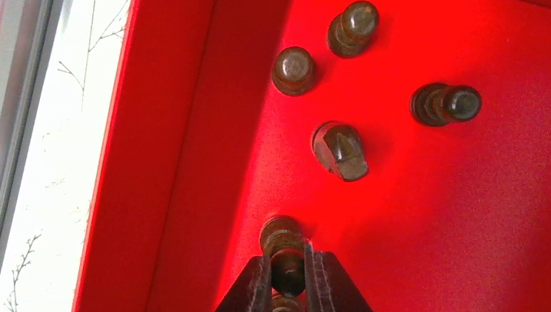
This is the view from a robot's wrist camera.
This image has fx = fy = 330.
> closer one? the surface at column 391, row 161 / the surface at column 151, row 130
the surface at column 151, row 130
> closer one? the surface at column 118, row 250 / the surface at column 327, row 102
the surface at column 118, row 250
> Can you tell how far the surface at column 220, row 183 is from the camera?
12.9 cm
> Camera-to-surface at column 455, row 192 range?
12.3 cm
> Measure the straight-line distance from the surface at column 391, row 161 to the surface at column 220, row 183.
6.6 cm
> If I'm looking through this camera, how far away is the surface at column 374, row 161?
12.4 cm
